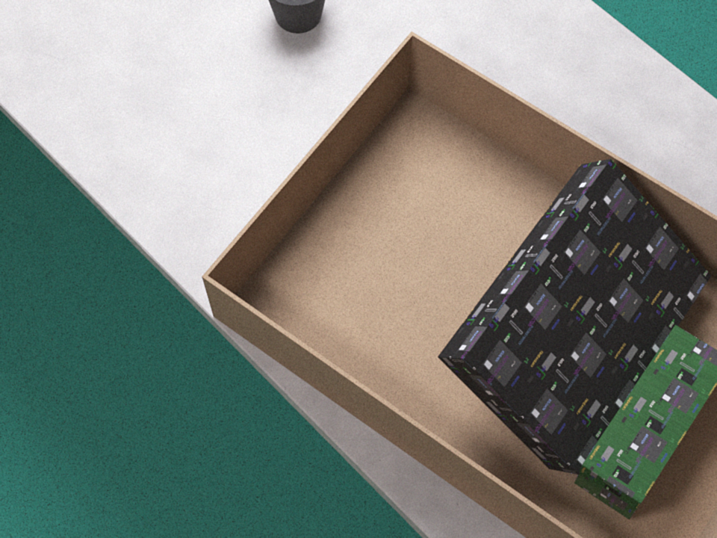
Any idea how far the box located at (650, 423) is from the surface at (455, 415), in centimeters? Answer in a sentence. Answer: The estimated distance from the surface at (455, 415) to the box located at (650, 423) is 22 cm.
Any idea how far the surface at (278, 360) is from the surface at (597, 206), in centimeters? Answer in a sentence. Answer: The estimated distance from the surface at (597, 206) to the surface at (278, 360) is 40 cm.
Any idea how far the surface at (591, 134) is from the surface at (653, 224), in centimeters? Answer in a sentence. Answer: The estimated distance from the surface at (653, 224) to the surface at (591, 134) is 21 cm.
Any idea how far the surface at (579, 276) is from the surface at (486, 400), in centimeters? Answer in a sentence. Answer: The estimated distance from the surface at (486, 400) to the surface at (579, 276) is 17 cm.
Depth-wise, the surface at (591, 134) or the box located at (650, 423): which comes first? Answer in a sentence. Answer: Of the surface at (591, 134) and the box located at (650, 423), the camera is closer to the box located at (650, 423).
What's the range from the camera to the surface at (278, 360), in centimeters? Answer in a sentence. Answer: The camera depth at the surface at (278, 360) is 138 cm.
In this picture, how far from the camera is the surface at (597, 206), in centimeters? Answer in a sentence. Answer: Measured from the camera, the surface at (597, 206) is 131 cm away.
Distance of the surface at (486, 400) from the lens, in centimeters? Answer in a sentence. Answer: The surface at (486, 400) sits 129 cm from the camera.
